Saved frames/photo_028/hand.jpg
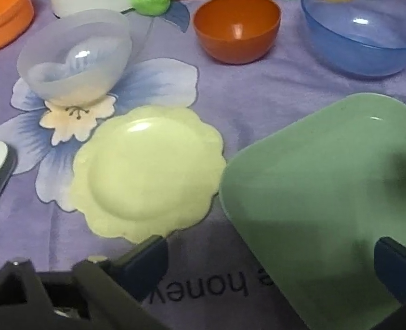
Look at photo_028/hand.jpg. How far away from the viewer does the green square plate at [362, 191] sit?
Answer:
0.190 meters
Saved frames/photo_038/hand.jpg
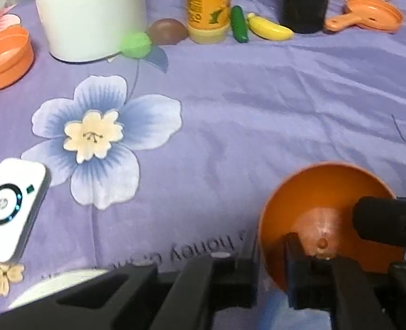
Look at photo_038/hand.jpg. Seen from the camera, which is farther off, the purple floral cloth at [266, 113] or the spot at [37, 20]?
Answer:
the spot at [37, 20]
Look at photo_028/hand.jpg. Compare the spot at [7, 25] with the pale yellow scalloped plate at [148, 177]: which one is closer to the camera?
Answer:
the pale yellow scalloped plate at [148, 177]
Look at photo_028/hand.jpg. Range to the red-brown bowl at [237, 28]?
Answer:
0.268 meters
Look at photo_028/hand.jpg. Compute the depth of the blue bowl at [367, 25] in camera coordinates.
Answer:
0.279 meters
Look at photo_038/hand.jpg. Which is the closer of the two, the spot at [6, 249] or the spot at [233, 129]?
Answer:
the spot at [6, 249]
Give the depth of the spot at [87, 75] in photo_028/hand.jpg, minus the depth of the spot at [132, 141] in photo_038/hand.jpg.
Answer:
-0.115 meters
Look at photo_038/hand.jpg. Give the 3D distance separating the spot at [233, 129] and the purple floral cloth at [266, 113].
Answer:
0.039 meters
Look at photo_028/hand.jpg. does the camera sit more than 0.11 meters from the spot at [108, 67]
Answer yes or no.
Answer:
yes
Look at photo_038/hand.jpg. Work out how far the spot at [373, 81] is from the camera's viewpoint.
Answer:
0.381 meters
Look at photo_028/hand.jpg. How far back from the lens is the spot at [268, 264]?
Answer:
0.172 meters
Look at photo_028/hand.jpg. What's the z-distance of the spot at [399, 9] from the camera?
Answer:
0.248 meters
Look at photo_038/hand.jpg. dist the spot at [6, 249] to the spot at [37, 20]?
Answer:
0.364 meters
